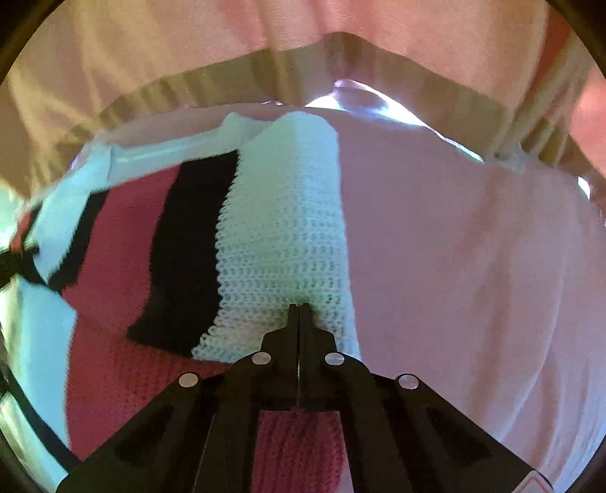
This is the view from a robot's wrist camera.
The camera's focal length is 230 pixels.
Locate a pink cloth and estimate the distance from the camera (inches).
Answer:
(x=473, y=265), 6 inches
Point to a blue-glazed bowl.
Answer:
I don't see the blue-glazed bowl anywhere in the frame.
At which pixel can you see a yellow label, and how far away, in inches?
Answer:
I can't spot any yellow label.
